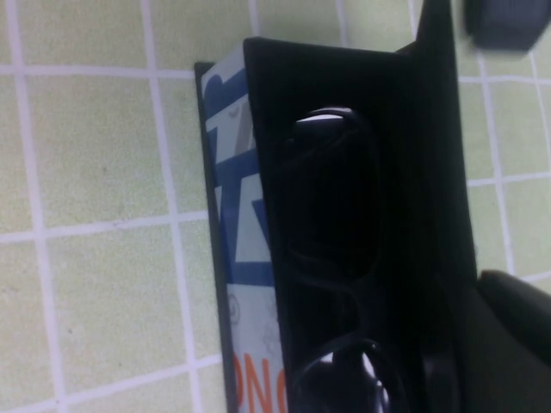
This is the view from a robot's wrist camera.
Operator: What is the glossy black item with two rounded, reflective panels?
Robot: It is a pair of glasses with dark lenses.
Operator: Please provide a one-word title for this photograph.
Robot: Eyewear
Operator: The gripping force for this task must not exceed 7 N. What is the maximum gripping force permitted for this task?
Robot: The maximum permitted gripping force is 7 N.
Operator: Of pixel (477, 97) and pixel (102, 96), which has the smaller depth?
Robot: Pixel (102, 96).
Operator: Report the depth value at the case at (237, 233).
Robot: 156 mm.
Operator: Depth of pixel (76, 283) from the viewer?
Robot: 156 mm.
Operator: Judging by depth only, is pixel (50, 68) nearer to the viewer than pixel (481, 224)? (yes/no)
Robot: Yes.
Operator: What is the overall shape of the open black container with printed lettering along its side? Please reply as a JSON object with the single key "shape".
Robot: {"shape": "rectangular"}
